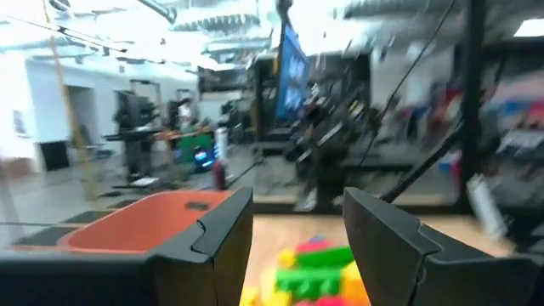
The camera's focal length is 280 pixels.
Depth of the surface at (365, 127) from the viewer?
0.614 metres.
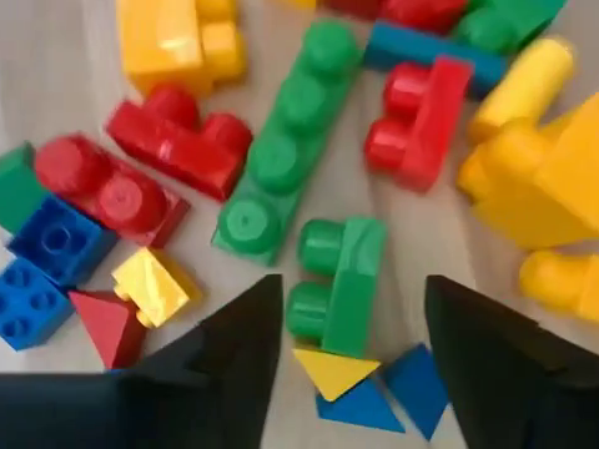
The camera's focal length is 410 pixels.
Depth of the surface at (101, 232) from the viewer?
0.194 metres.
